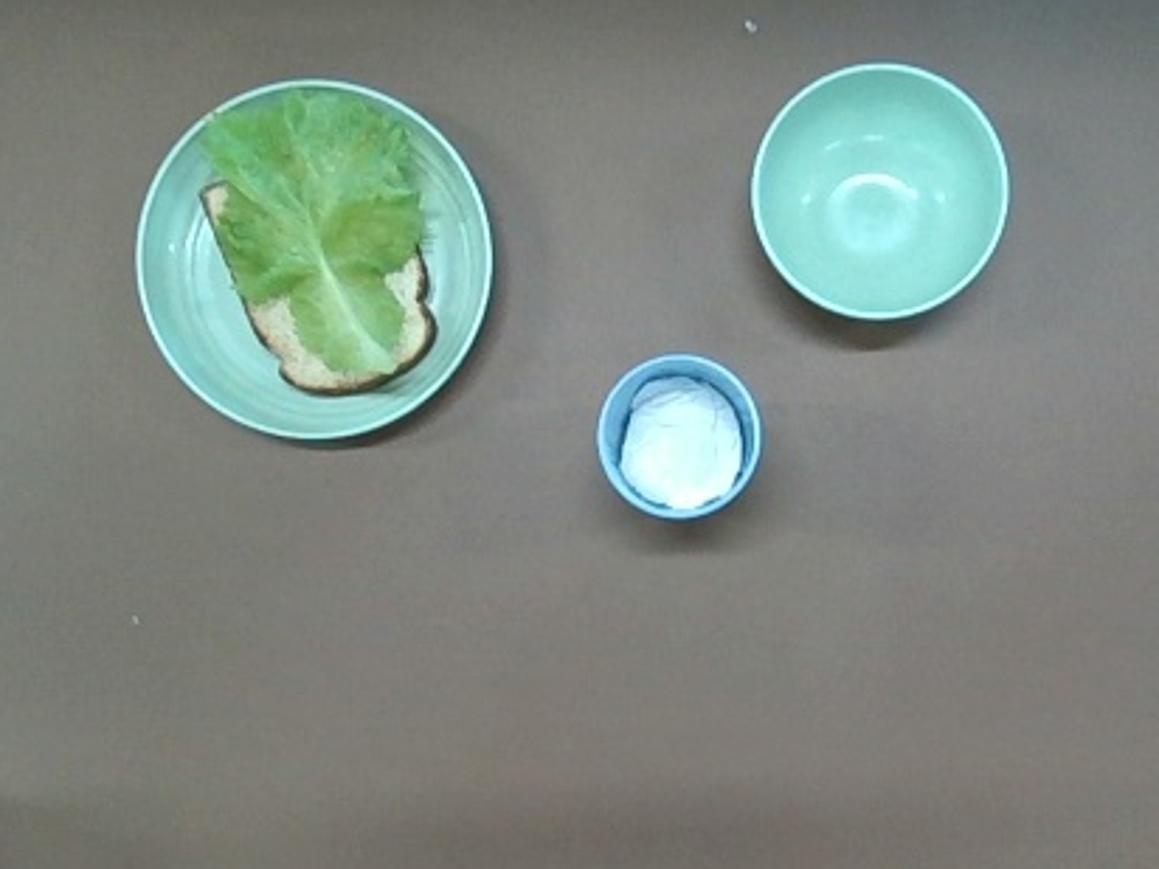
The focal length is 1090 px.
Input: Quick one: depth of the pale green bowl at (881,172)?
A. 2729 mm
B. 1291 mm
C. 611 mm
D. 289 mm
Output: C
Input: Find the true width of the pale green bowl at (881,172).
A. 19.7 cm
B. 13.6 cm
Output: B
